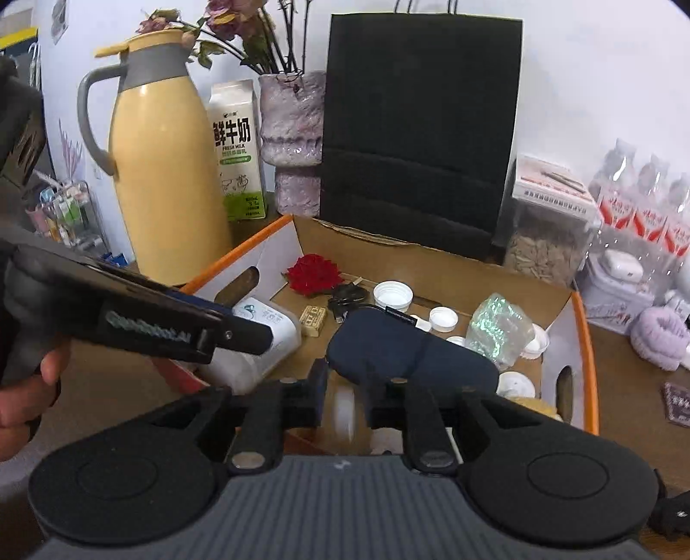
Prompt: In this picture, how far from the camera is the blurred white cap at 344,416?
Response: 9.3 in.

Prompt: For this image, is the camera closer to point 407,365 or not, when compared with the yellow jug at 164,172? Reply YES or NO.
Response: YES.

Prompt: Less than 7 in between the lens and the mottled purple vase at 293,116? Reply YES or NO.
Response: NO.

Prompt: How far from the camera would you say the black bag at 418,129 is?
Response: 13.6 in.

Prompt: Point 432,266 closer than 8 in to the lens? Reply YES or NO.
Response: NO.

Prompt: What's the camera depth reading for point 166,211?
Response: 12.4 in.

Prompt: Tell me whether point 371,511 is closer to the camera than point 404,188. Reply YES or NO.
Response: YES.

